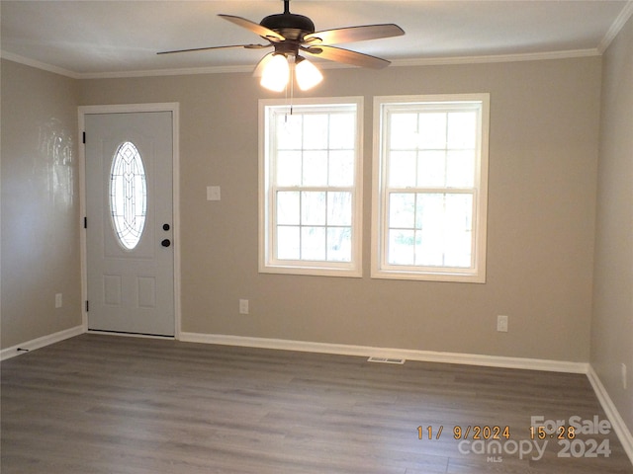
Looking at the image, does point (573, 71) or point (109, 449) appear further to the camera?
point (573, 71)

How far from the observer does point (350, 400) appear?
12.3ft

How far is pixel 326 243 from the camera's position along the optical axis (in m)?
4.96

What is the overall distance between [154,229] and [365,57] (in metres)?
2.89

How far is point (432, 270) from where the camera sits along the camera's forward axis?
4.72 m

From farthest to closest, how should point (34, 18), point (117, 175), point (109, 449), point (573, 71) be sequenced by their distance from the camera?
point (117, 175), point (573, 71), point (34, 18), point (109, 449)

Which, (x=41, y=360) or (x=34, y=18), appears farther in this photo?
(x=41, y=360)

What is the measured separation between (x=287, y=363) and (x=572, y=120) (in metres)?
2.81

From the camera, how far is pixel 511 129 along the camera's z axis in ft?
14.4

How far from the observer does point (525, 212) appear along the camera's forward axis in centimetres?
441

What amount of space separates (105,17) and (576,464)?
11.9ft

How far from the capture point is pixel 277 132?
197 inches

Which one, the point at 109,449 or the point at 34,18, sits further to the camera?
the point at 34,18

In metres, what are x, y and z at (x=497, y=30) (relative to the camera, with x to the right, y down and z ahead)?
(1.16, -1.33, 3.72)

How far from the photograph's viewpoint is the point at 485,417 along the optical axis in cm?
347

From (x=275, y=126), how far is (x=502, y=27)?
207cm

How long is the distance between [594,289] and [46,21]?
13.5ft

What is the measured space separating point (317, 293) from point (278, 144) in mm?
1329

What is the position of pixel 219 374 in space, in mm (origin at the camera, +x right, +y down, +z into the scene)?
(-714, 1011, 4258)

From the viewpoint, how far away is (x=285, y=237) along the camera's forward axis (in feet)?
16.6

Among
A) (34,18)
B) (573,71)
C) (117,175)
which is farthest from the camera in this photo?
(117,175)

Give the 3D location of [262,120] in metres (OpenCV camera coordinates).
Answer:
(-0.45, -0.98, 4.89)

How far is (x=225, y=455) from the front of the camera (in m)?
2.96
